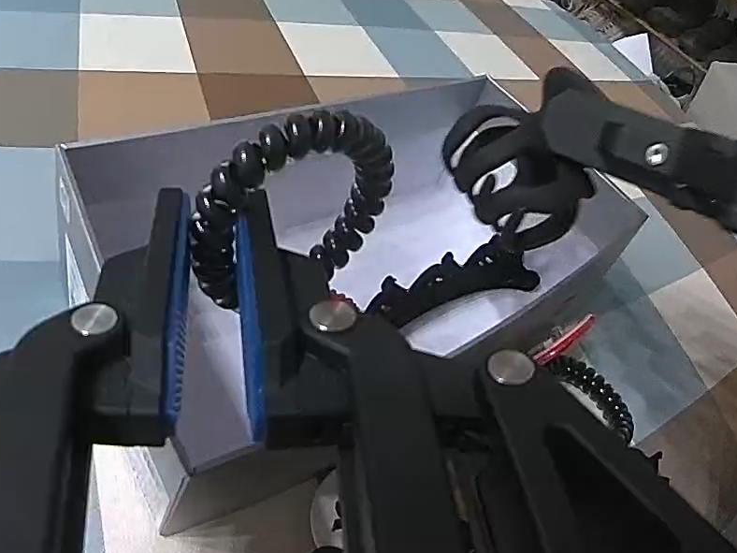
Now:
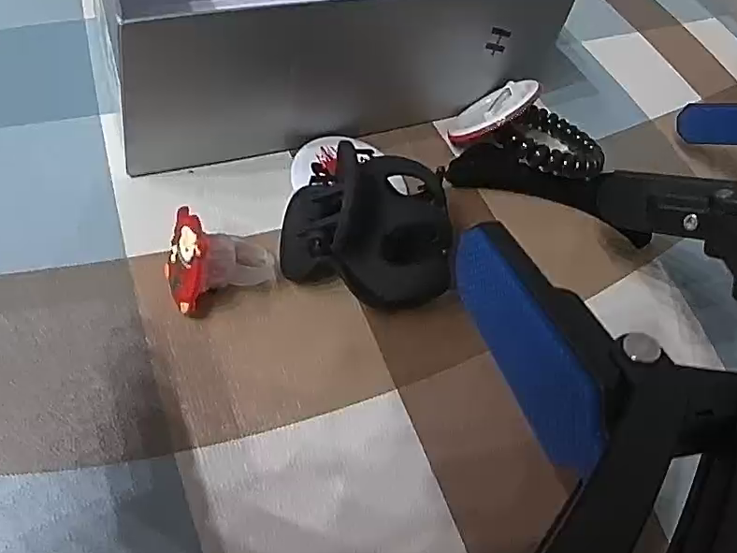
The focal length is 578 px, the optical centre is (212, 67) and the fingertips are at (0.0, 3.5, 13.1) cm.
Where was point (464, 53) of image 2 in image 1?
[504, 324]
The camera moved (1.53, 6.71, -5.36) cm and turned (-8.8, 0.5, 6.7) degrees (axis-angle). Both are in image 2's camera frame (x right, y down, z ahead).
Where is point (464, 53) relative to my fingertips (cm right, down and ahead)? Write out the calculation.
Same point in image 1: (504, 324)
Lens distortion: too large to triangulate
Depth by eye ≈ 19.9 cm
Right of the camera ≈ 9.3 cm
Down from the camera ≈ -0.5 cm
Offset = (right, down, depth) - fingertips = (9.3, -0.5, 19.9) - (0.0, 3.5, 13.1) = (9.3, -4.0, 6.8) cm
Would the fingertips close on that exact spot? no
